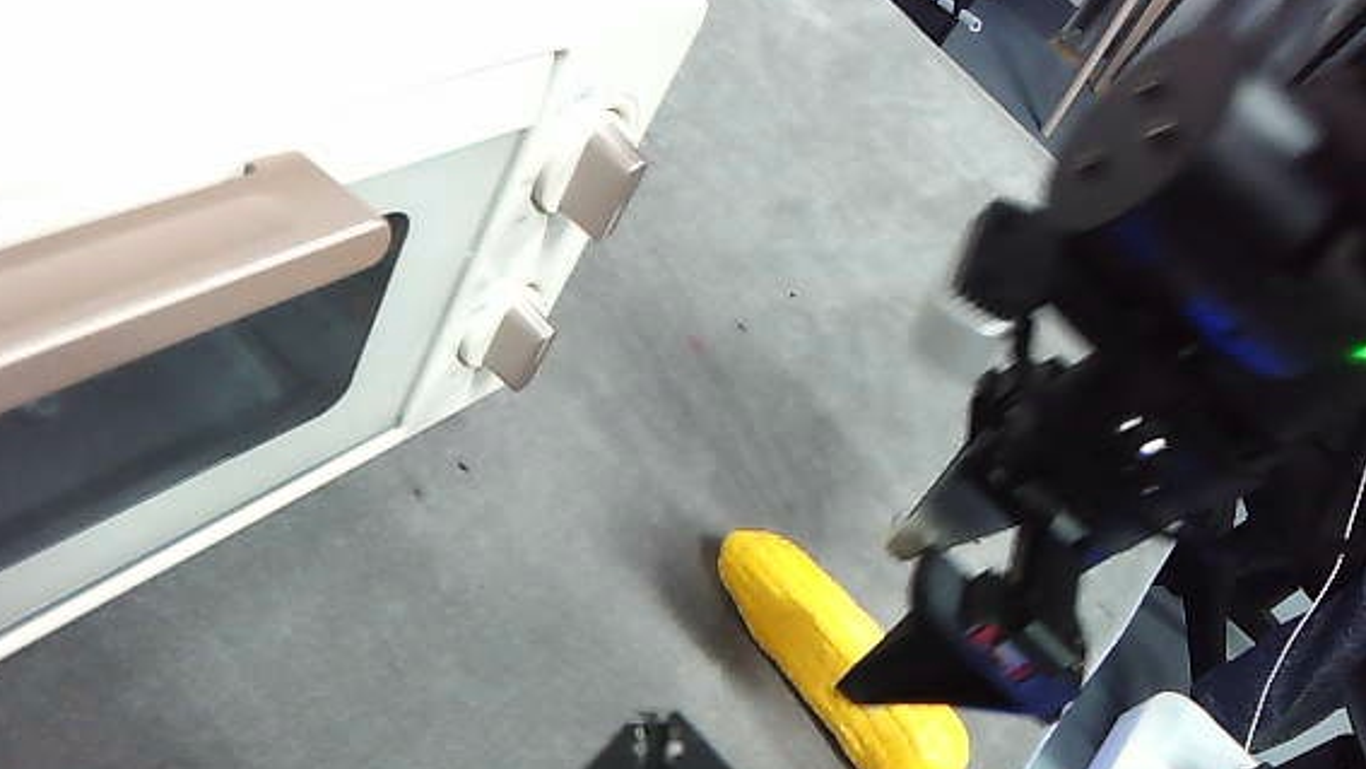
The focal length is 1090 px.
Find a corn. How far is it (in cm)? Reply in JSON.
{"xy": [801, 613], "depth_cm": 44.2}
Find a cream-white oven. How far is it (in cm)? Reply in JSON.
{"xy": [222, 215], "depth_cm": 20.7}
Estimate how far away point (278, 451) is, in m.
0.350
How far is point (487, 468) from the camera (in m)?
0.449
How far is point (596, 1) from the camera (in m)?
0.283
